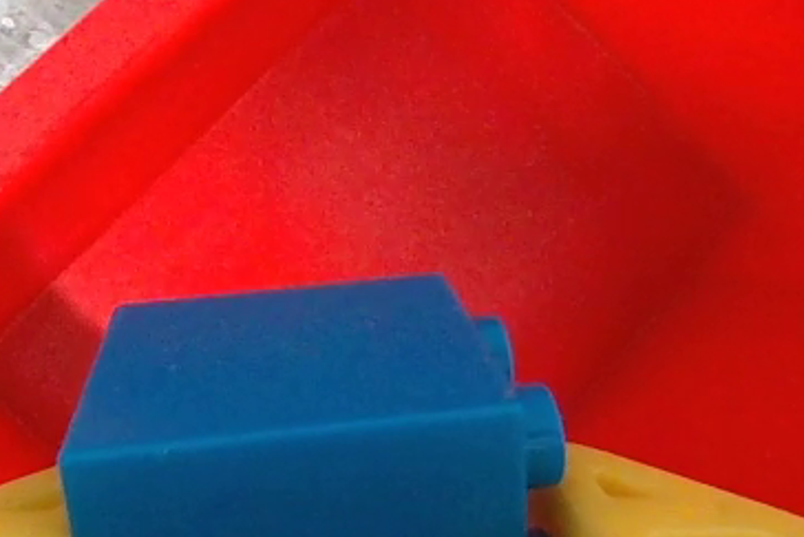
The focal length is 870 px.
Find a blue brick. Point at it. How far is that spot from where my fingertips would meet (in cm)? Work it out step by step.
Where the fingertips would meet: at (333, 493), depth ≈ 9.3 cm
Blue brick: at (299, 487), depth ≈ 7.3 cm
Ahead = object depth - fingertip depth = 7.3 - 9.3 = -2.0 cm
Right of the fingertips ≈ -0.3 cm
Down from the fingertips ≈ -0.8 cm
Straight-line distance = sqrt(ahead^2 + right^2 + down^2) = sqrt((-2.0)^2 + (-0.3)^2 + (-0.8)^2) = 2.2 cm
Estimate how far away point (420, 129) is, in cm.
18.6
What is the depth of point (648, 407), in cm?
16.2
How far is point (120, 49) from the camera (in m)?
0.104
